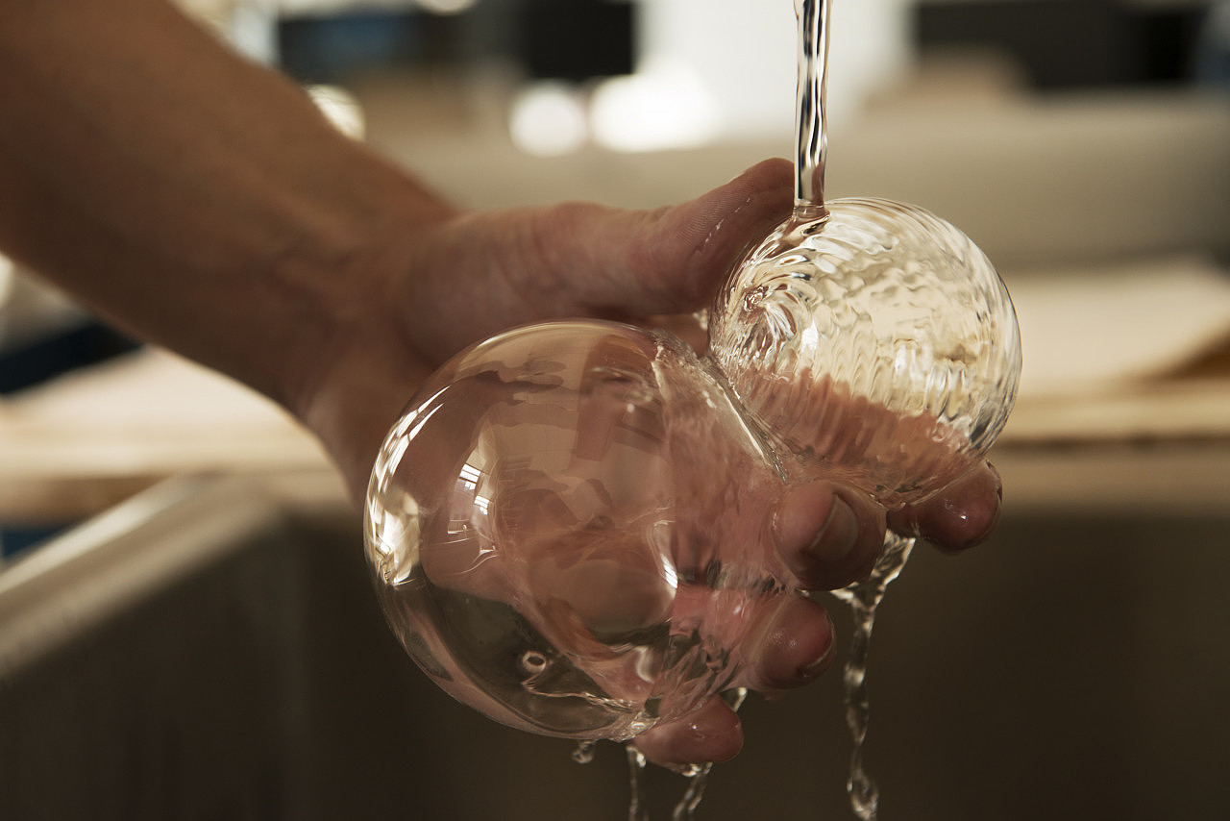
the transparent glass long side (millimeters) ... 170
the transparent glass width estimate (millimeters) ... 88
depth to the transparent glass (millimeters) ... 439
